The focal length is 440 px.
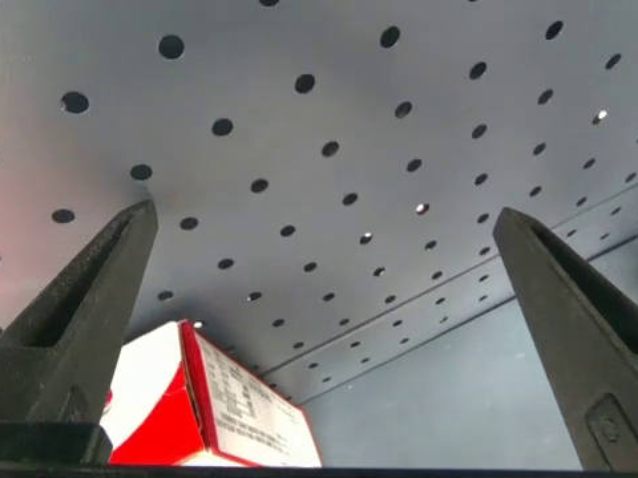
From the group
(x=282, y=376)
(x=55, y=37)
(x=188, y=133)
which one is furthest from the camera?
(x=282, y=376)

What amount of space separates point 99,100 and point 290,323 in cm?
12.5

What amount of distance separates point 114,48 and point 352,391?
0.219 m

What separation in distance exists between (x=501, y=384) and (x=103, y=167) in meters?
0.221

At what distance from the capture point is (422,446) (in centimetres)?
23.0

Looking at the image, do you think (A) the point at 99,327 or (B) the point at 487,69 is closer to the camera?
(A) the point at 99,327

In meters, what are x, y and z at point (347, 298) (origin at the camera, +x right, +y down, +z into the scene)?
(0.013, 0.026, 0.196)

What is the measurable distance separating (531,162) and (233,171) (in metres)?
0.119

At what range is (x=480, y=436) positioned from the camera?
0.741ft

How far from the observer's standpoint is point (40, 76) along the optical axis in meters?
0.088

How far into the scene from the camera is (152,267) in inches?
5.52

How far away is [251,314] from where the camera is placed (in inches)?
7.03

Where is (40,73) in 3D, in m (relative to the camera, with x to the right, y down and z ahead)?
(-0.058, -0.035, 0.087)

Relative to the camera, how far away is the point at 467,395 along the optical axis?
0.238 meters

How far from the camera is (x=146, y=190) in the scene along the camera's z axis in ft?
0.389

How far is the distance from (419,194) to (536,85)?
0.051 metres

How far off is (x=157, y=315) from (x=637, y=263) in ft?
0.840

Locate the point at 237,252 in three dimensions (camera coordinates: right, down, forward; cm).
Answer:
(-2.8, 0.5, 15.0)

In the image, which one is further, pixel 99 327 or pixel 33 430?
pixel 99 327

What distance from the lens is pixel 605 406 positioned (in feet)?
0.280

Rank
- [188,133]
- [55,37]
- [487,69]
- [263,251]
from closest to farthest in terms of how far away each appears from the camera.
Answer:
[55,37], [188,133], [487,69], [263,251]

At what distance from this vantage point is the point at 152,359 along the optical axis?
0.140 meters

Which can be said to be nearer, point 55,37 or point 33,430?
point 33,430
